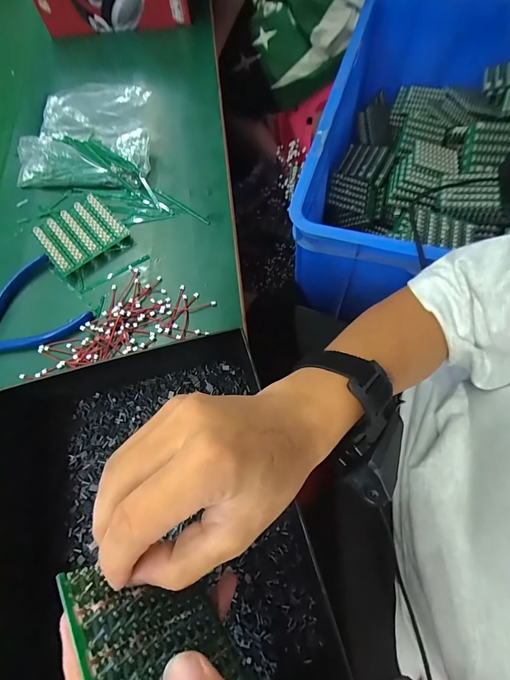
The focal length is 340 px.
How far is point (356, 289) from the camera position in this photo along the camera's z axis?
55.5cm

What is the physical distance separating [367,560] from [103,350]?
38.9 cm

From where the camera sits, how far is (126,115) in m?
0.433

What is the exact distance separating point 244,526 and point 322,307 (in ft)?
1.733

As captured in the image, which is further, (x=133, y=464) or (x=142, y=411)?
(x=142, y=411)

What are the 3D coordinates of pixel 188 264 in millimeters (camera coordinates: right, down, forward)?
(-76, -85, 380)

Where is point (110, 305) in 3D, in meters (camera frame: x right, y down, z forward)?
(-0.156, -0.037, 0.363)

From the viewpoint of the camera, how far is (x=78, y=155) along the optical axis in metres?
0.420

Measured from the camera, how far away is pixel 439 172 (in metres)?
0.581

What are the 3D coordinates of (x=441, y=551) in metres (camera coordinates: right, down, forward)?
(0.181, 0.205, 0.326)

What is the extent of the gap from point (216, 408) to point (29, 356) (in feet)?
0.938

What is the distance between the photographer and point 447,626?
292 millimetres

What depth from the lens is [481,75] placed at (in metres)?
0.771

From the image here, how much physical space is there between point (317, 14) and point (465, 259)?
0.933 meters

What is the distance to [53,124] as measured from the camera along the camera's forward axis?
0.466 m

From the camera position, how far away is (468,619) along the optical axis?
0.925ft

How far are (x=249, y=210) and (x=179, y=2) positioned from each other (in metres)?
0.342

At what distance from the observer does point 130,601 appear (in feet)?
0.515

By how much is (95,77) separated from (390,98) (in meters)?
0.676

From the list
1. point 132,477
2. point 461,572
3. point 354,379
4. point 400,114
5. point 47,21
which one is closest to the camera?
point 132,477

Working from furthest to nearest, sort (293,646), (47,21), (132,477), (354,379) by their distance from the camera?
1. (47,21)
2. (293,646)
3. (354,379)
4. (132,477)

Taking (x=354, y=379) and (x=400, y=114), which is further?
(x=400, y=114)
